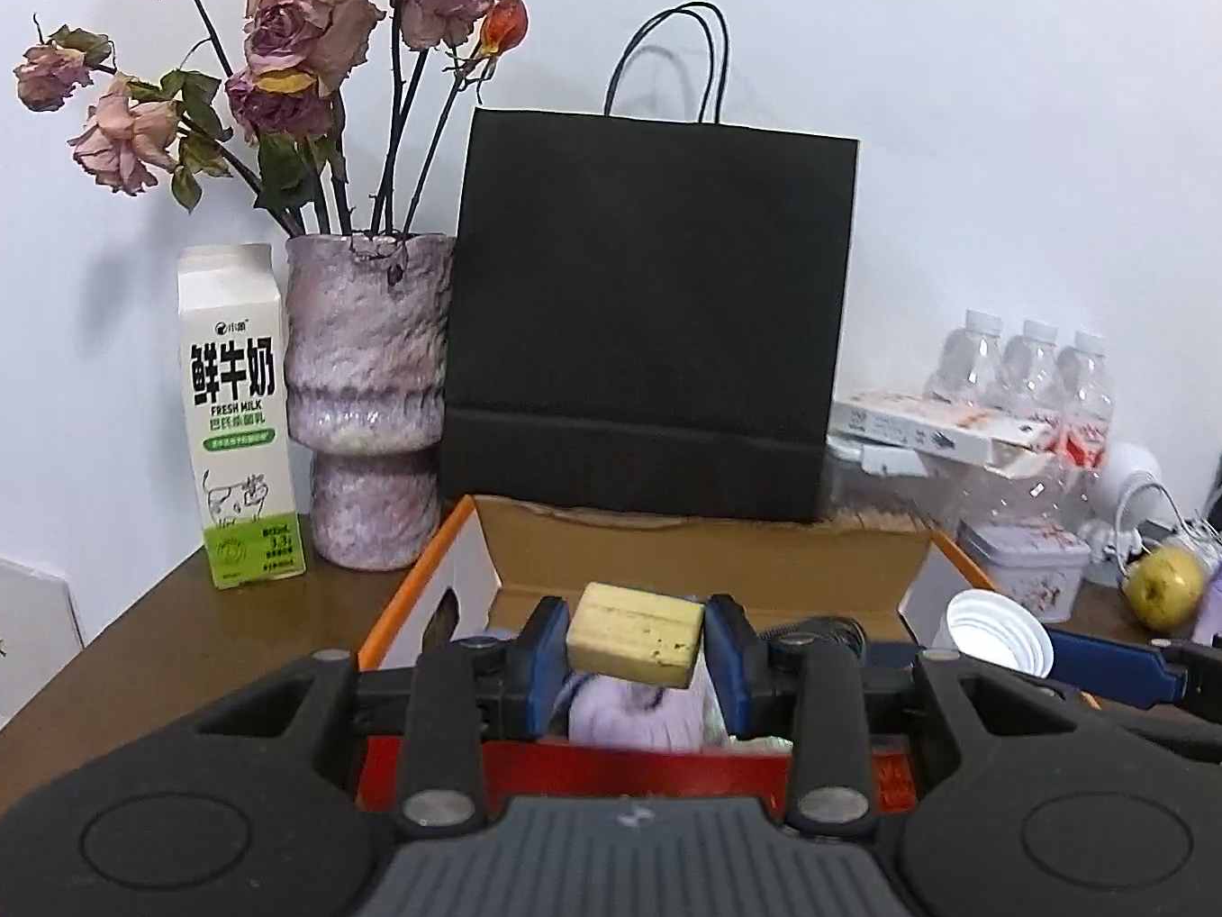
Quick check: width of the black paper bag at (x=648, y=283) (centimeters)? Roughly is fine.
It measures about 25 centimeters.
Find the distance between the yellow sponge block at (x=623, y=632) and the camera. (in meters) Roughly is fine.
0.13 meters from the camera.
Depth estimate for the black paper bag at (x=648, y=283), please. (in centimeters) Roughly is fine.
Roughly 41 centimeters from the viewpoint.
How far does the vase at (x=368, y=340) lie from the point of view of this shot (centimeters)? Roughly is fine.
Roughly 40 centimeters.
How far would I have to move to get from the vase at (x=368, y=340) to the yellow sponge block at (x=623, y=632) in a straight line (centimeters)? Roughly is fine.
My estimate is 33 centimeters.
